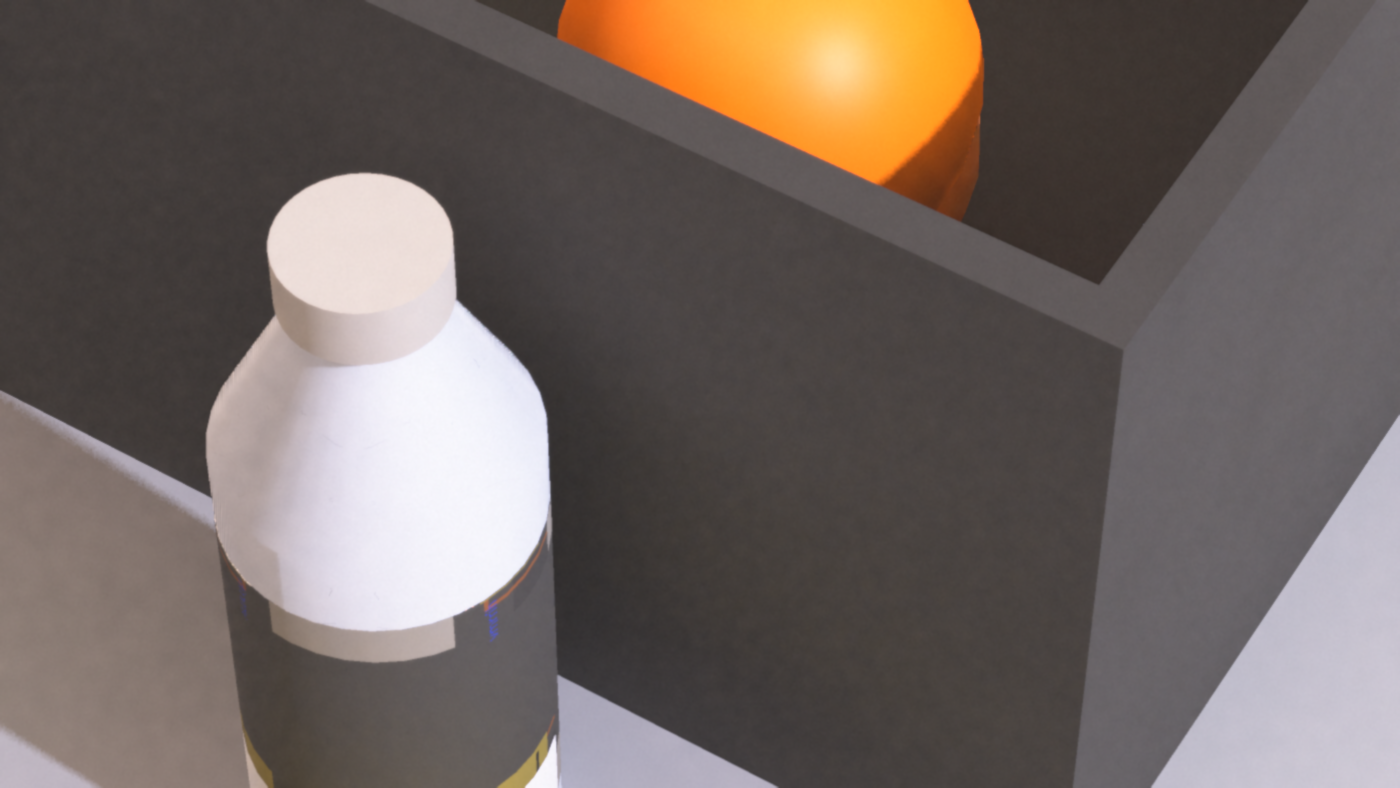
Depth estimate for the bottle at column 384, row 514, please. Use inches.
about 29.7 in
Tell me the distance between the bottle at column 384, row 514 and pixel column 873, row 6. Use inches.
about 5.2 in
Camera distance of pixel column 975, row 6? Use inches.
about 39.2 in
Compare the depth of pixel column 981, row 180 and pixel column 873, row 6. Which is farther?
pixel column 981, row 180
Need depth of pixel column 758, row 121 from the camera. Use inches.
about 31.7 in
